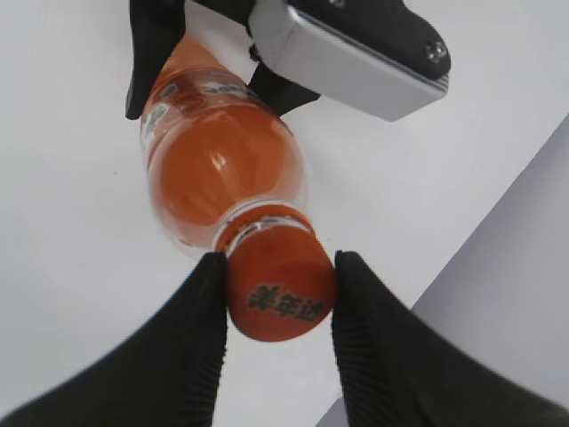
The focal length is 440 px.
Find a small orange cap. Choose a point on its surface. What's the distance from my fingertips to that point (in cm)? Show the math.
Where the fingertips would meet: at (282, 289), depth ≈ 12.1 cm
Small orange cap: at (281, 282), depth ≈ 10.7 cm
Forward = object depth − fingertip depth = 10.7 − 12.1 = -1.4 cm
Right of the fingertips ≈ 0.0 cm
Down from the fingertips ≈ -0.5 cm
Straight-line distance = √(forward² + right² + down²) = √((-1.4)² + 0.0² + (-0.5)²) = 1.5 cm
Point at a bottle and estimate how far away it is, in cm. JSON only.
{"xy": [224, 159], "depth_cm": 14.3}
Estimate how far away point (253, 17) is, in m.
0.142
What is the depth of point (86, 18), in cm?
27.7
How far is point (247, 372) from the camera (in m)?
0.432
